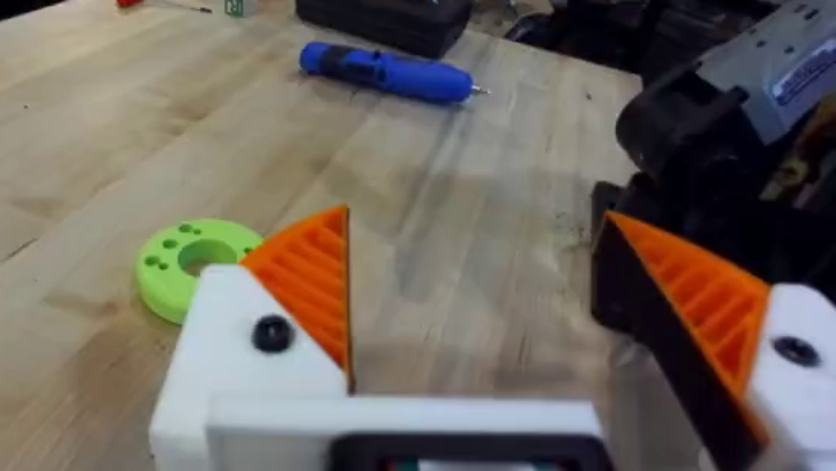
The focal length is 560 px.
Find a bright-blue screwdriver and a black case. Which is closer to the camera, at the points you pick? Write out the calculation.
Bright-blue screwdriver: at (384, 71), depth ≈ 65.5 cm
Black case: at (379, 8), depth ≈ 77.6 cm
Depths: 65.5 < 77.6
Closer: bright-blue screwdriver
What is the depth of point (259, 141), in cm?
54.1
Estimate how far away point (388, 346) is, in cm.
36.1
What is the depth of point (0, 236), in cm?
38.7
